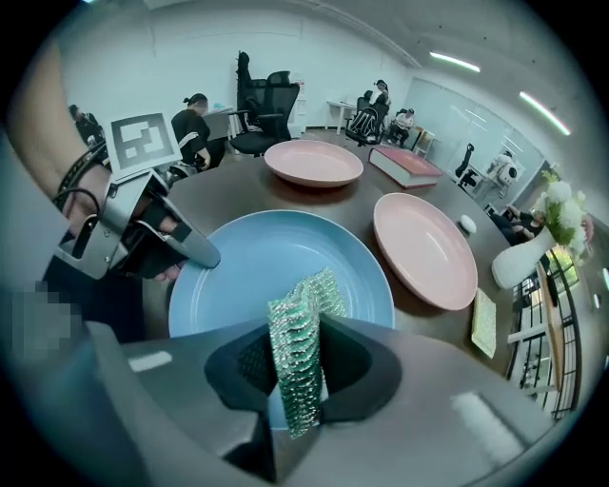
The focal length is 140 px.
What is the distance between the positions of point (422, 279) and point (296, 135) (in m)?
3.431

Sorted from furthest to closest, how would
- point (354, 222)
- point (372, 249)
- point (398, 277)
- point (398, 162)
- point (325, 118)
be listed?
point (325, 118) > point (398, 162) > point (354, 222) > point (372, 249) > point (398, 277)

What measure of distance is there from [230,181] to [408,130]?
5298 mm

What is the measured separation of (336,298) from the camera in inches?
4.43

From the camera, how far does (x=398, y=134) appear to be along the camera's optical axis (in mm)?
3098

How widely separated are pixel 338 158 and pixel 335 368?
45.9cm

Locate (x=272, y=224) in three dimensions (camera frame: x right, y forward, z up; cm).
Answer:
(-4.6, 20.4, 3.2)

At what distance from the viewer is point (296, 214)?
0.209 metres

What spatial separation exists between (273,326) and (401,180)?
469 mm

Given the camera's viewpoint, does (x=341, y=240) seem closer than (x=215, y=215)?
Yes

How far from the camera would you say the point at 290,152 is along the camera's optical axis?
36.8cm

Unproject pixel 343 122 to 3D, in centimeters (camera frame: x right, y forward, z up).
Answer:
(99.9, 293.5, 315.7)

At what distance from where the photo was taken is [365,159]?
17.34 inches

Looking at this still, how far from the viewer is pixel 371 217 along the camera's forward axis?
26.5 cm

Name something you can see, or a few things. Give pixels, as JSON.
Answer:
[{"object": "green mesh cloth", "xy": [300, 348]}]

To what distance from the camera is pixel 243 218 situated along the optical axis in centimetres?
18.7

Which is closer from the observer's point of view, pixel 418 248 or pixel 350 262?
pixel 350 262

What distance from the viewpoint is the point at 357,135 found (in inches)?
67.82
